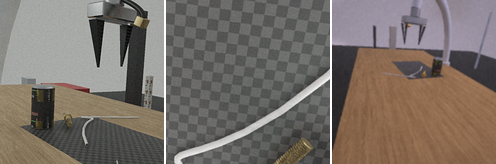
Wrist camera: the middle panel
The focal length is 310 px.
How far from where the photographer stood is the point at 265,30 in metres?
0.291

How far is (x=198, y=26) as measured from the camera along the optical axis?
0.947ft

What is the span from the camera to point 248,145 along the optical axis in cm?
33.2

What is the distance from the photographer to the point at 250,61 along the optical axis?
0.301 m

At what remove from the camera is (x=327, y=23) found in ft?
0.952
